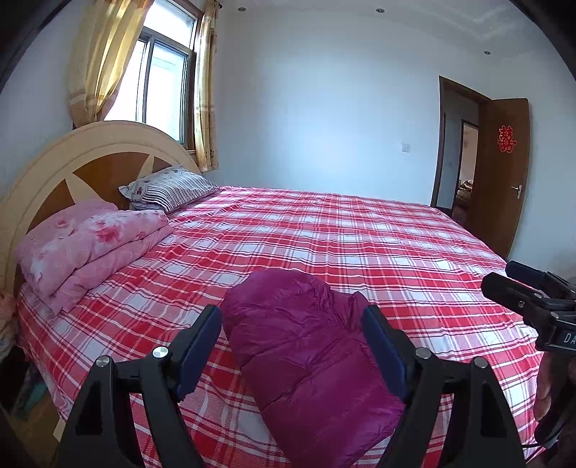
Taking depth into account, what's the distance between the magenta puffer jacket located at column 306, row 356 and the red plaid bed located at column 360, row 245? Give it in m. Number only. 0.556
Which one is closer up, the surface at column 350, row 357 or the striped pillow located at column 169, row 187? surface at column 350, row 357
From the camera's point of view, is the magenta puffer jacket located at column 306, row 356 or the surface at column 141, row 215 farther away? surface at column 141, row 215
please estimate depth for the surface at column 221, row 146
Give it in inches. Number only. 89.9
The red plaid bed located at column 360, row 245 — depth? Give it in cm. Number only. 74.9
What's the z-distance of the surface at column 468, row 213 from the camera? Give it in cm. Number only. 235.9
